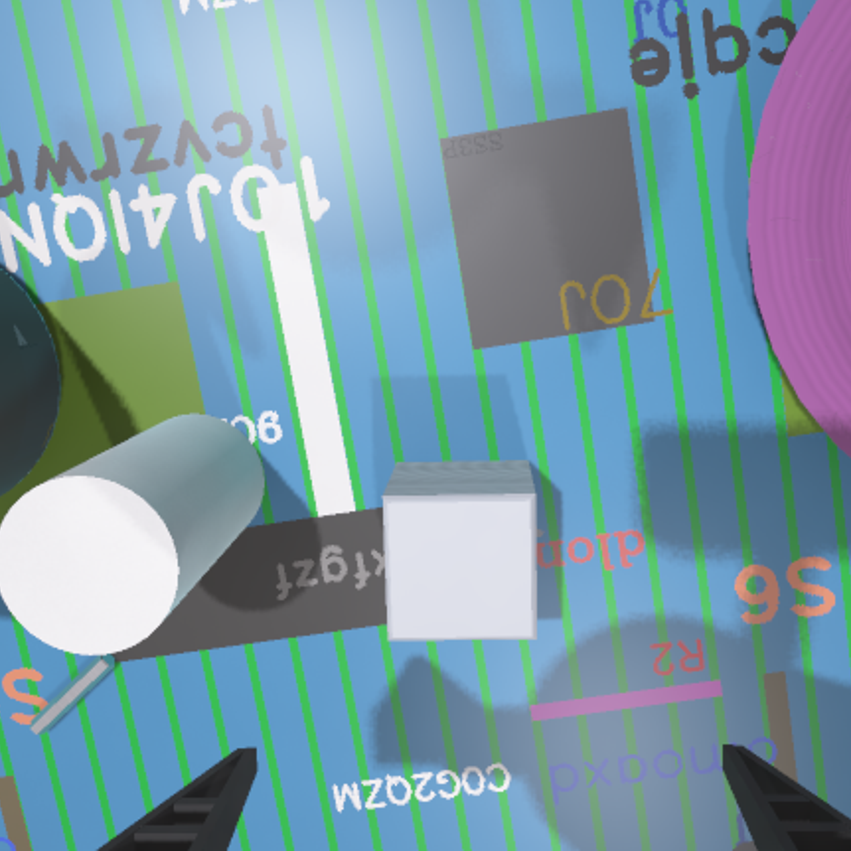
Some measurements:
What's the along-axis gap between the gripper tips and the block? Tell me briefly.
The block: 5.4 centimetres.
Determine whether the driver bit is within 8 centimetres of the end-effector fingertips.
no
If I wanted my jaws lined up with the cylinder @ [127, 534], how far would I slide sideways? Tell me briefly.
Roughly 6.9 centimetres left for the cylinder @ [127, 534].
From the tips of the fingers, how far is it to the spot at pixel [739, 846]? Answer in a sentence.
It measures 14.0 centimetres.
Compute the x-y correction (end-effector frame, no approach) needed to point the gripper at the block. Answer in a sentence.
Adjust 0.6 centimetres left and 1.7 centimetres up.
